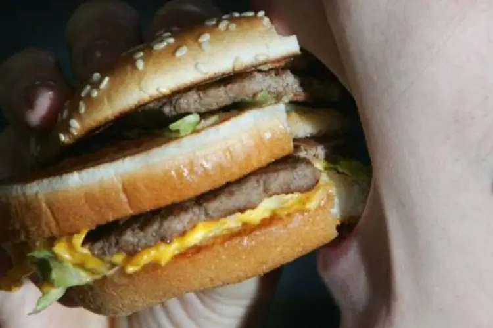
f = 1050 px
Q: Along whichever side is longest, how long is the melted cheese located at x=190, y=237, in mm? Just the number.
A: 85
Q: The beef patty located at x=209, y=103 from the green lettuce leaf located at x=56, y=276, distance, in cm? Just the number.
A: 7.1
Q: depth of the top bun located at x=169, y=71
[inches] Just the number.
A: 12.2
